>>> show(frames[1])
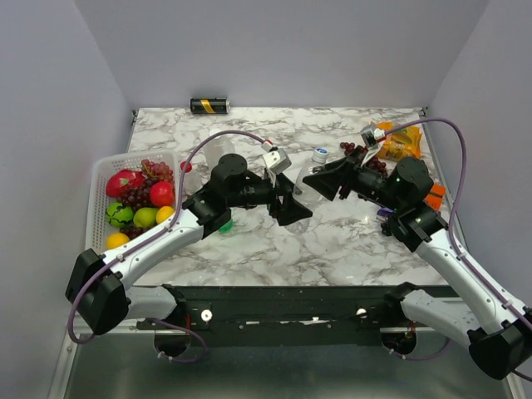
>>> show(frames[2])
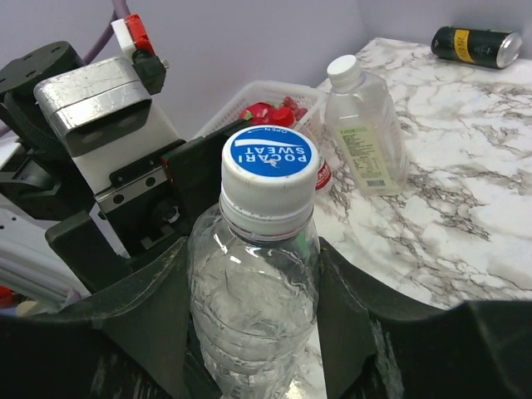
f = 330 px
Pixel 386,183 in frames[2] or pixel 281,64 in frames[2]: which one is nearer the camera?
pixel 386,183 in frames[2]
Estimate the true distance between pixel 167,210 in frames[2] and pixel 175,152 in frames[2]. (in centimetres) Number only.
4.1
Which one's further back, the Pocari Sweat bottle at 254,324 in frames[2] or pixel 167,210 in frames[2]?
pixel 167,210 in frames[2]
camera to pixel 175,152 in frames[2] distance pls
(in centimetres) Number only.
18.9
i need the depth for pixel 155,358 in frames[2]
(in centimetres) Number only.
9.0
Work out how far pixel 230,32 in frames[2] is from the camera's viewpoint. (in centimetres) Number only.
70.7
